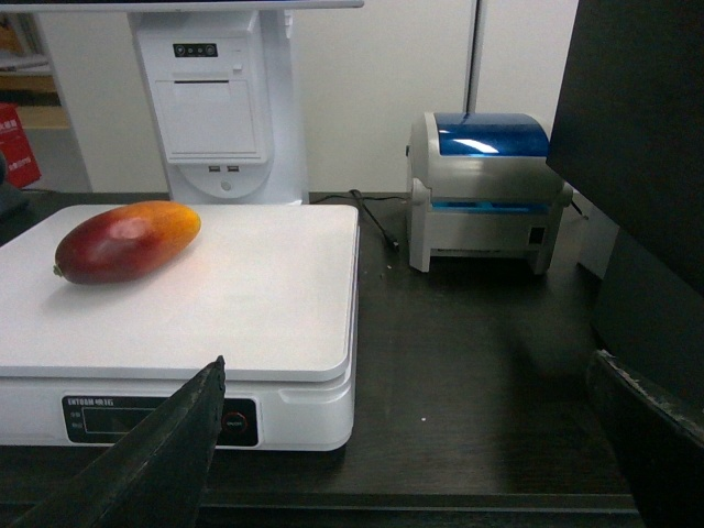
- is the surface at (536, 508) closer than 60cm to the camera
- Yes
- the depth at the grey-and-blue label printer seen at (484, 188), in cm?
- 51.5cm
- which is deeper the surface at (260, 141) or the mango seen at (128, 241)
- The surface at (260, 141)
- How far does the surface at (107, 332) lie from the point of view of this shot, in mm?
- 322mm
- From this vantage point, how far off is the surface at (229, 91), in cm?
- 51.2cm
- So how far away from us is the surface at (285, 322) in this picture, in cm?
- 33.6cm
